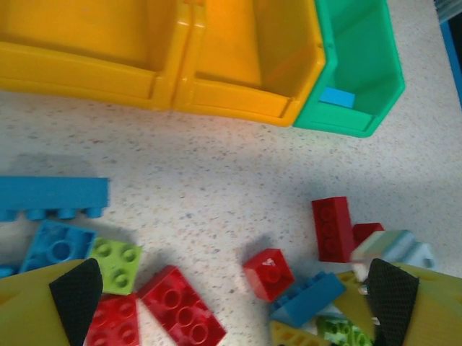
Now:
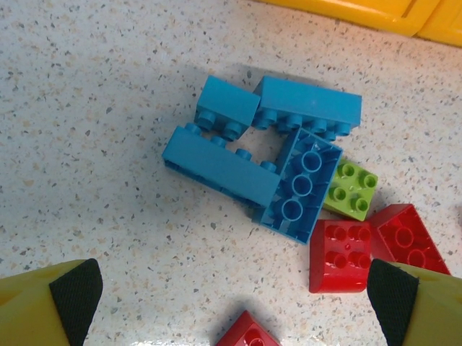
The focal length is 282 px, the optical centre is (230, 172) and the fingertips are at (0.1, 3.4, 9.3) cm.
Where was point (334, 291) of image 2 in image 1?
out of view
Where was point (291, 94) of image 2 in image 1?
[22, 190]
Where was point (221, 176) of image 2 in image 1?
out of view
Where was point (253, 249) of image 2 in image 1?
out of view
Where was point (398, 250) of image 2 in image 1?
[166, 313]
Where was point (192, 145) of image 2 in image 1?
out of view
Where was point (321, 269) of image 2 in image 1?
out of view
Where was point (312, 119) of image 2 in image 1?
[55, 209]
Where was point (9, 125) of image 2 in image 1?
out of view
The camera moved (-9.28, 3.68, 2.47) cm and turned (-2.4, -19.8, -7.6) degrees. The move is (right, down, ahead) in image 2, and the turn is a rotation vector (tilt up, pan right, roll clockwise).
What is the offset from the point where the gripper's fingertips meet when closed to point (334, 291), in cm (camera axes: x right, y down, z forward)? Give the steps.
Same point in image 1: out of view, so can't triangulate
Depth ~ 17.1 cm
Right of the camera = (x - centre x) * depth / focal length = (334 - 230) * 17.1 / 282 = 6.3 cm
Down from the camera = (y - centre y) * depth / focal length = (291 - 172) * 17.1 / 282 = 7.2 cm
Offset = (right, down, depth) - fingertips = (6.3, 7.2, 17.1) - (0.1, 3.4, 9.3) = (6.2, 3.8, 7.8) cm
Between the fingers? no
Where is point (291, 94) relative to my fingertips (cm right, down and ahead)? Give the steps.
Same point in image 1: (22, 190)
Lens distortion: small
With the camera's turn undone = (22, 190) rotated by (2.4, 19.8, 7.6) degrees = (146, 159)
Shift in x = 146 - 291 = -145 px
Pixels from centre = 146 - 230 = -84 px
Depth = (focal length * move right - pixels from centre * move ahead) / shift = (282 * (-9.28) - (-84) * 2.47) / (-145) = (-2616.96 - (-207.48)) / (-145) = -2409.48 / (-145) = 16.6 cm
Right of the camera = (x - centre x) * depth / focal length = (291 - 230) * 16.6 / 282 = 3.6 cm
Down from the camera = (y - centre y) * depth / focal length = (94 - 172) * 16.6 / 282 = -4.6 cm
Offset = (right, down, depth) - fingertips = (3.6, -4.6, 16.6) - (0.1, 3.4, 9.3) = (3.5, -8.0, 7.3) cm
Between the fingers? no
